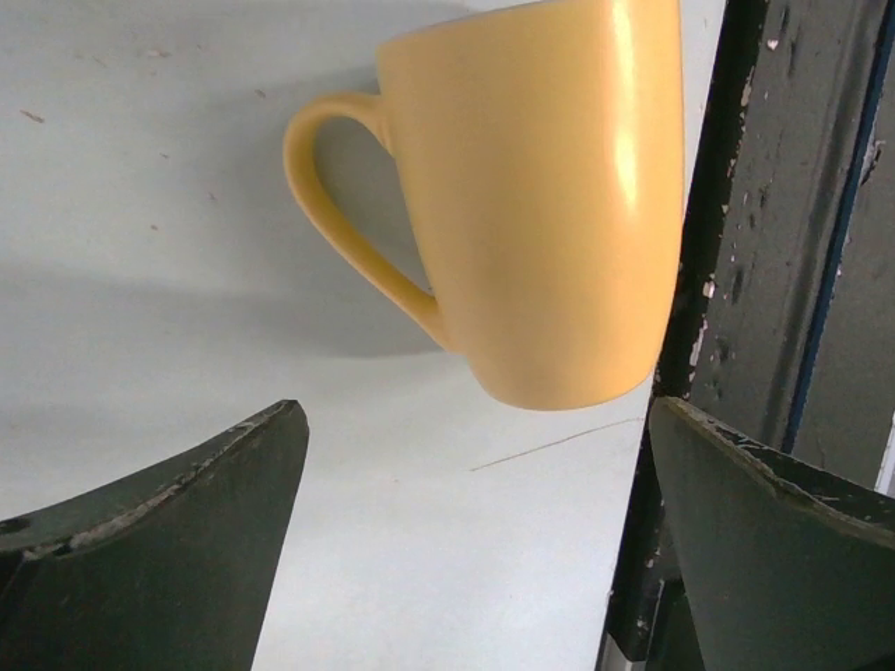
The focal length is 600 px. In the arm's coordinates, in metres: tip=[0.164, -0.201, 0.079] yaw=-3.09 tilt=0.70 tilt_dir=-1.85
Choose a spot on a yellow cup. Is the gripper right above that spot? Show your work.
Yellow cup: pixel (525, 111)
Where the gripper would land: (424, 347)
Error right in the picture ≈ 0.010 m
Error up in the picture ≈ 0.070 m
Picture right, in the arm's axes = (cos(yaw), sin(yaw)) = (cos(-3.09), sin(-3.09)) = (-0.999, -0.052)
Picture up, in the arm's axes = (-sin(yaw), cos(yaw)) = (0.052, -0.999)
Move = error right · picture right + error up · picture up = 0.010 · (-0.999, -0.052) + 0.070 · (0.052, -0.999) = (-0.006, -0.070) m
Goal = tip + move = (0.164, -0.201) + (-0.006, -0.070) = (0.158, -0.271) m
Distance to move = √((-0.006)² + (-0.070)²) = 0.070 m
Lined up (within 0.02 m)? 0.070 ≥ 0.02, so no
